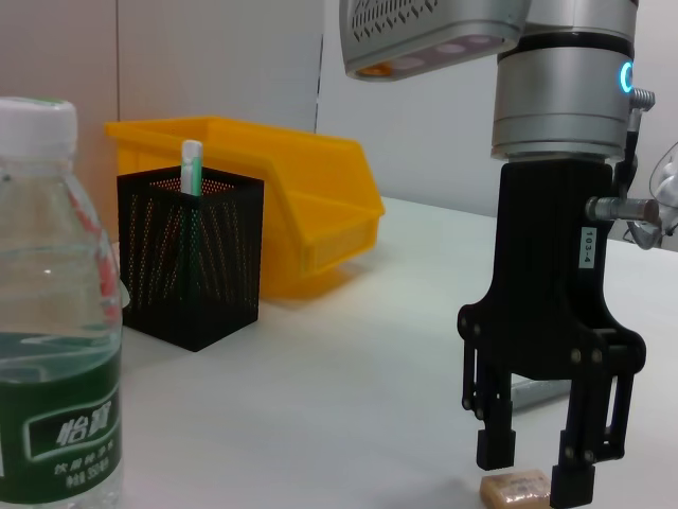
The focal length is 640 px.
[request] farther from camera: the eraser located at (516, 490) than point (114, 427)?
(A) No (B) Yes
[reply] B
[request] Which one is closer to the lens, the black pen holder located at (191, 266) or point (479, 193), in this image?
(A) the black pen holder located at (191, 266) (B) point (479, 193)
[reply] A
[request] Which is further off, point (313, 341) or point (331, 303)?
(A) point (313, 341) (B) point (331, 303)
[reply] B
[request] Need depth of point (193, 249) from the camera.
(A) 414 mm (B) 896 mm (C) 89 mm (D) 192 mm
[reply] A
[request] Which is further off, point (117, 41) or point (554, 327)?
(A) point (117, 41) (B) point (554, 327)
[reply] A
